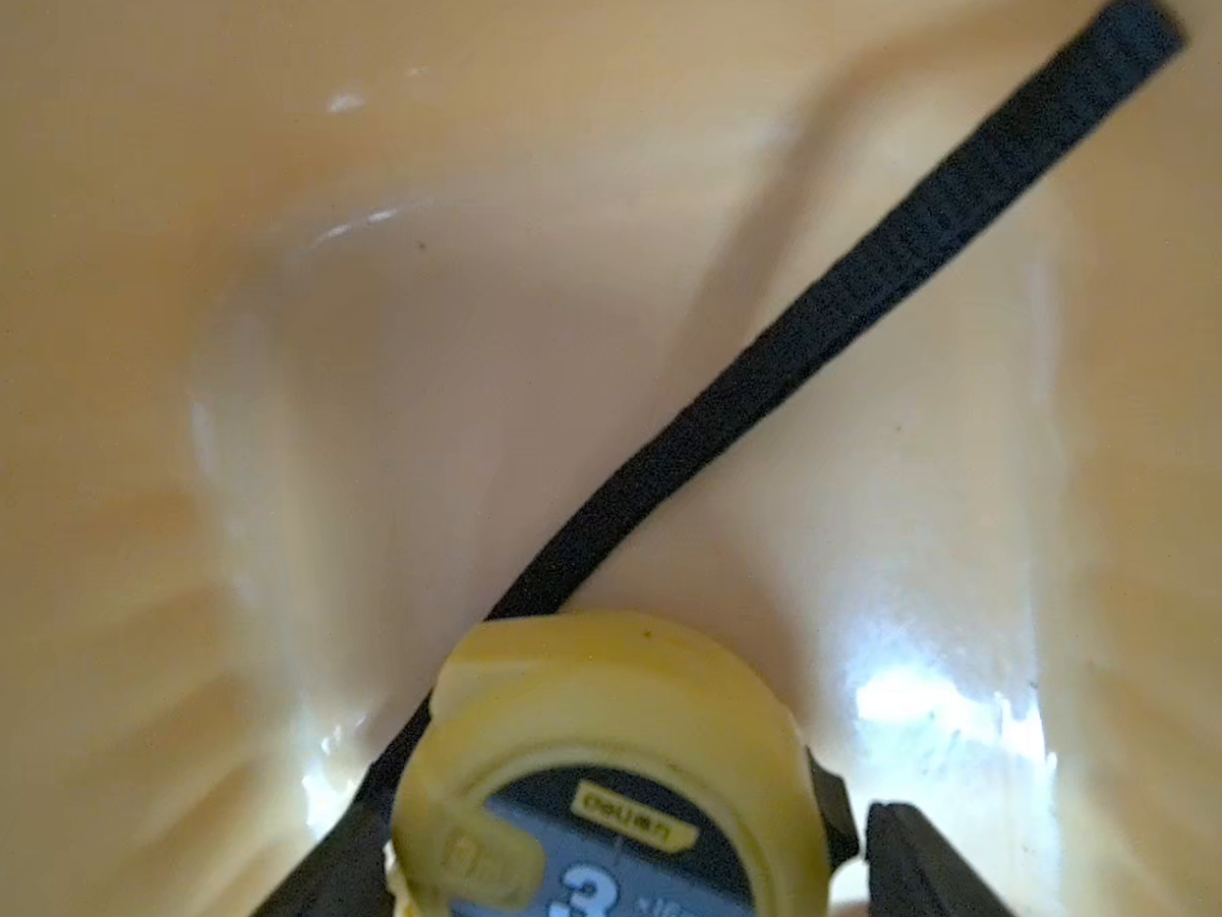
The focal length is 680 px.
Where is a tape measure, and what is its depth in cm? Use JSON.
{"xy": [616, 857], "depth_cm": 8.8}
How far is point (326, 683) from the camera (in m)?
0.122
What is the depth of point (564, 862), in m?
0.089
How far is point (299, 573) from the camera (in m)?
0.120
